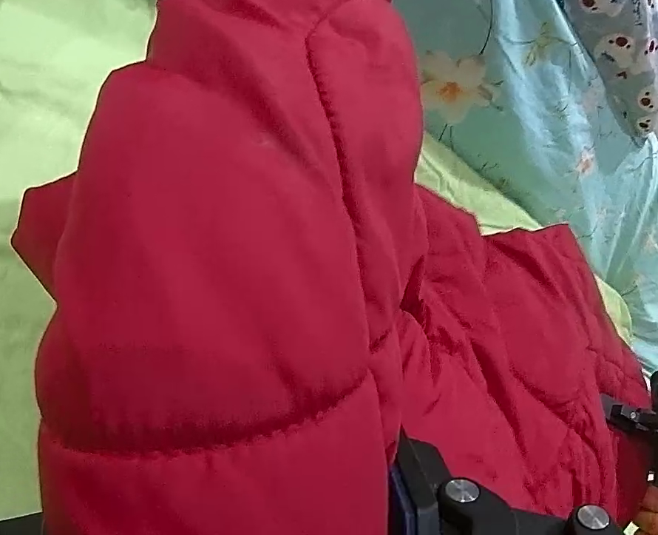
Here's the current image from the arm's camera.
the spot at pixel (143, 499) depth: 2.3 inches
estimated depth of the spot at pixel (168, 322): 2.7 inches
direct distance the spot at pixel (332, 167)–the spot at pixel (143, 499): 3.0 inches
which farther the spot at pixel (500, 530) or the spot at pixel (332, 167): the spot at pixel (332, 167)
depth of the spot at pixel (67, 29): 11.5 inches
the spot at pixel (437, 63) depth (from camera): 18.7 inches
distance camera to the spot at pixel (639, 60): 21.0 inches
